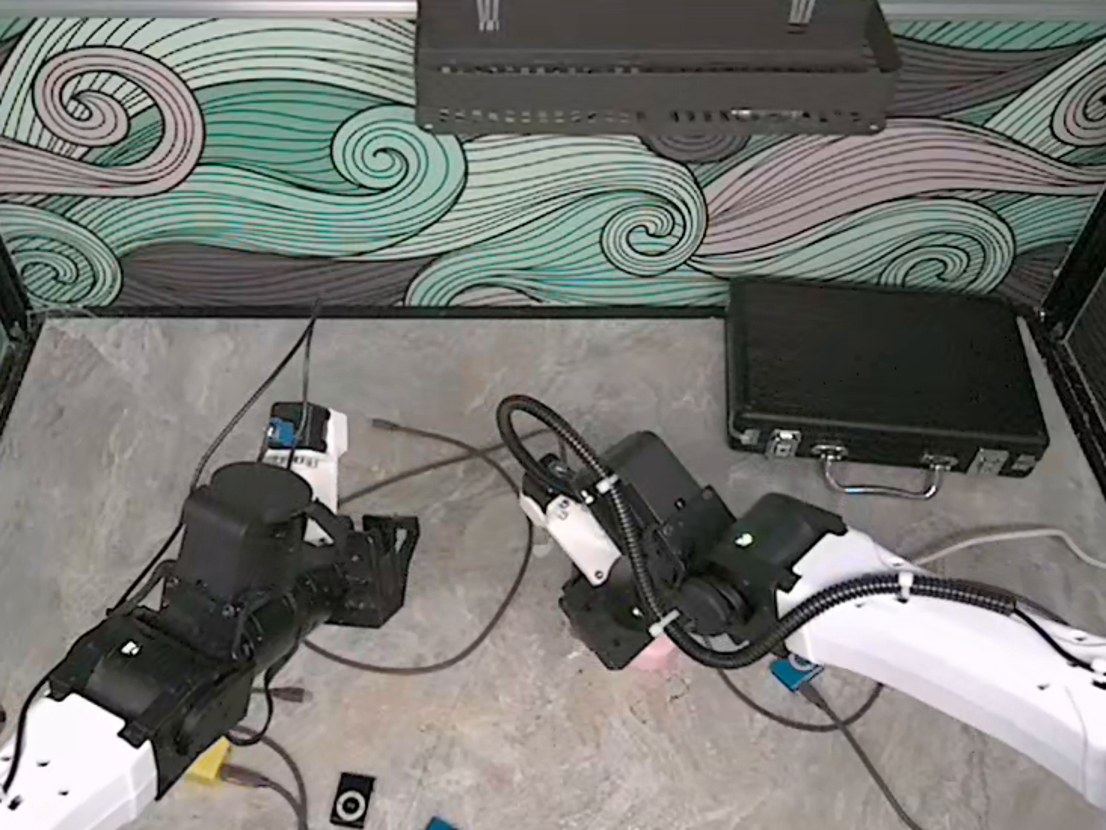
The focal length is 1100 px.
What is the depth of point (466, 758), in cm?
90.9
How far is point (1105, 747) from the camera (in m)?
0.461
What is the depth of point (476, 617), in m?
0.996
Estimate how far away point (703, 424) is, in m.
1.154
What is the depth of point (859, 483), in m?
1.093
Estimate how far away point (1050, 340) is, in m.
1.270
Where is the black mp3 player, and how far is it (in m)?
(355, 791), 0.877 m
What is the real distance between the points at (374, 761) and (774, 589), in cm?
45.6
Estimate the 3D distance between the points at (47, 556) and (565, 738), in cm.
51.4
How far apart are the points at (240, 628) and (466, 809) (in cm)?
37.7
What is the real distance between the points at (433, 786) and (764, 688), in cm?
29.6
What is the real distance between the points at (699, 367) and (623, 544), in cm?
54.9
